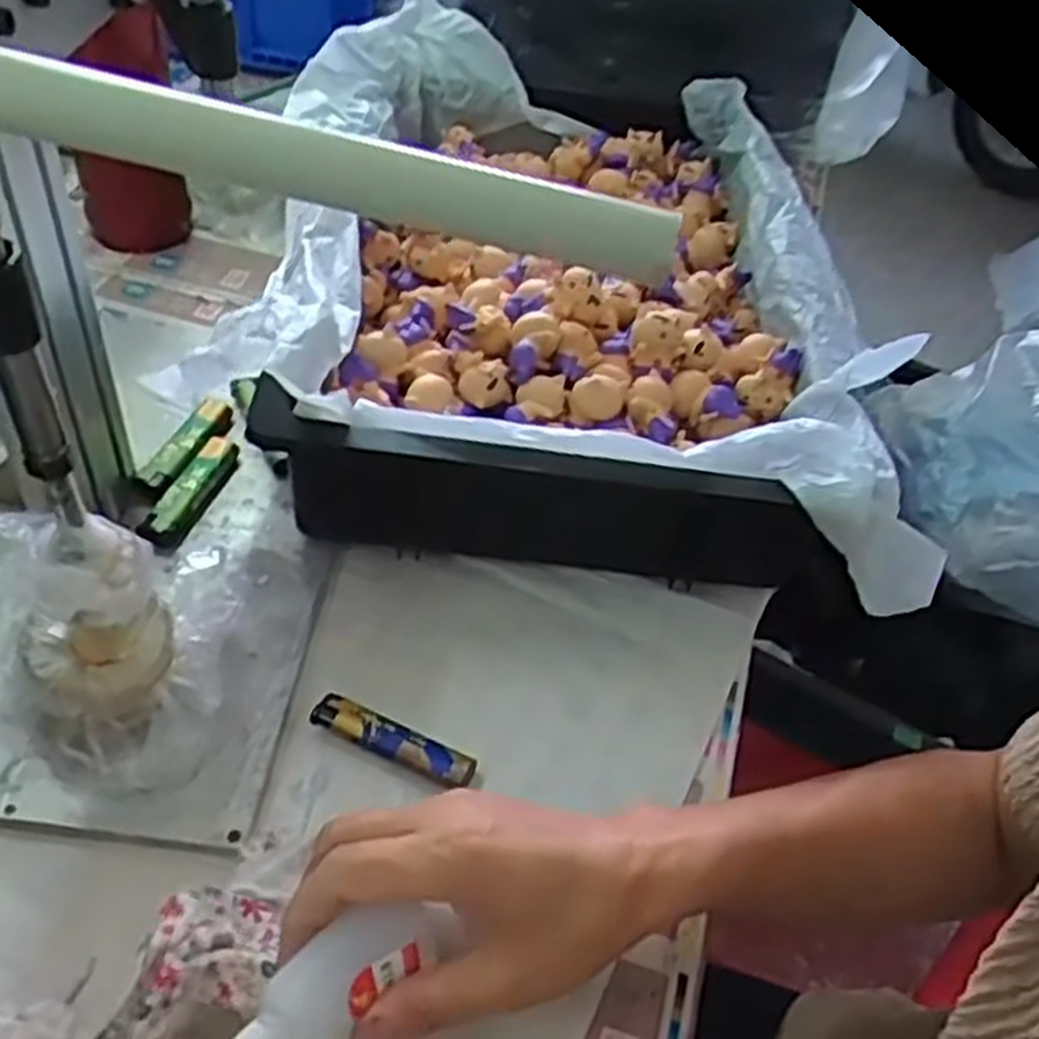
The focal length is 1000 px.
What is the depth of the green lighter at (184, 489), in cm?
56.1
